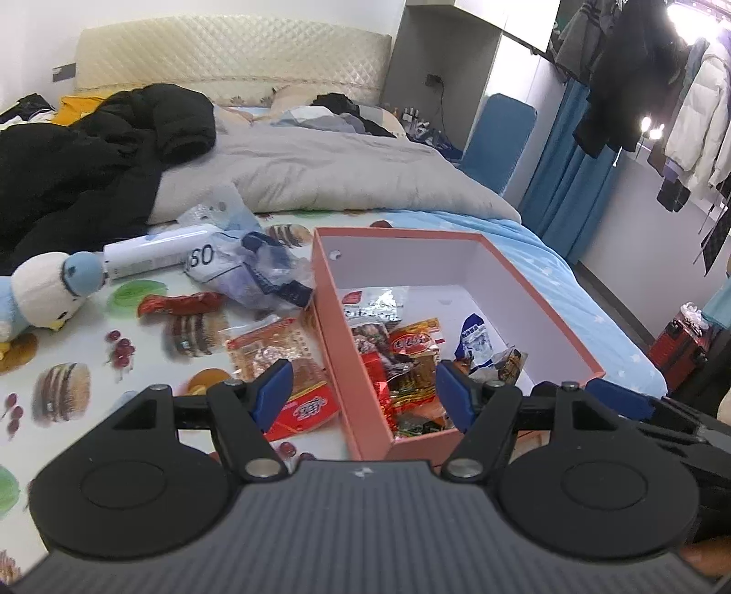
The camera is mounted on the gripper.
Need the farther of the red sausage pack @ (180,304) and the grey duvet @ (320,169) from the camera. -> the grey duvet
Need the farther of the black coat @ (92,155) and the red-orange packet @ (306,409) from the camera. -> the black coat
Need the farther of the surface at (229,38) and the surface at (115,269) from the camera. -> the surface at (229,38)
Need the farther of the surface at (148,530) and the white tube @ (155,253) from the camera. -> the white tube @ (155,253)
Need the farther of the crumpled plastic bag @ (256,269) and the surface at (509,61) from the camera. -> the surface at (509,61)
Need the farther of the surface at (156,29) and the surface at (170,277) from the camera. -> the surface at (156,29)
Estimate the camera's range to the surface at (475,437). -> 0.071 m
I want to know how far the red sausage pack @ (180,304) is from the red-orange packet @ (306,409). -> 0.237 m
